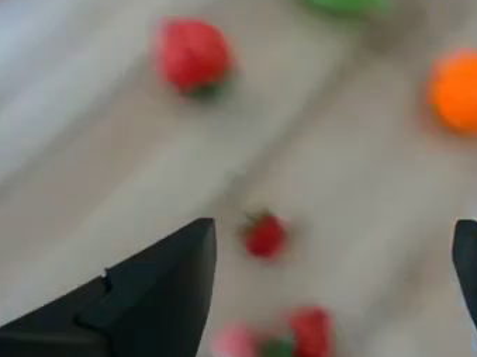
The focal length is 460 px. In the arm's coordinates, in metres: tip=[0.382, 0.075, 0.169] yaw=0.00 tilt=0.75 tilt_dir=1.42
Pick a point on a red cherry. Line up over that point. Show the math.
Red cherry: pixel (308, 321)
Spot straight below the gripper: (273, 301)
Offset right in the image ≈ 0.016 m
Offset up in the image ≈ -0.012 m
Image right, in the arm's axes = (cos(yaw), sin(yaw)) = (cos(0.00), sin(0.00)) = (1.000, 0.000)
Image up, in the arm's axes = (-sin(yaw), cos(yaw)) = (0.000, 1.000)
Move = offset right × image right + offset up × image up = 0.016 × (1.000, 0.000) + (-0.012) × (0.000, 1.000) = (0.016, -0.012) m
New position = tip + move = (0.382, 0.075) + (0.016, -0.012) = (0.398, 0.063) m
Length of the move = √(0.016² + (-0.012)²) = 0.02000 m
Lined up before moving (within 0.02 m)? 0.02000 ≥ 0.02, so no
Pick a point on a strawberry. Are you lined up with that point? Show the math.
Strawberry: pixel (265, 236)
Spot straight below the gripper: (273, 301)
Offset right in the image ≈ -0.007 m
Offset up in the image ≈ 0.033 m
Image right, in the arm's axes = (cos(yaw), sin(yaw)) = (cos(0.00), sin(0.00)) = (1.000, 0.000)
Image up, in the arm's axes = (-sin(yaw), cos(yaw)) = (0.000, 1.000)
Move = offset right × image right + offset up × image up = -0.007 × (1.000, 0.000) + 0.033 × (0.000, 1.000) = (-0.007, 0.033) m
New position = tip + move = (0.382, 0.075) + (-0.007, 0.033) = (0.375, 0.108) m
Length of the move = √((-0.007)² + 0.033²) = 0.034 m
Lined up (within 0.02 m)? 0.034 ≥ 0.02, so no
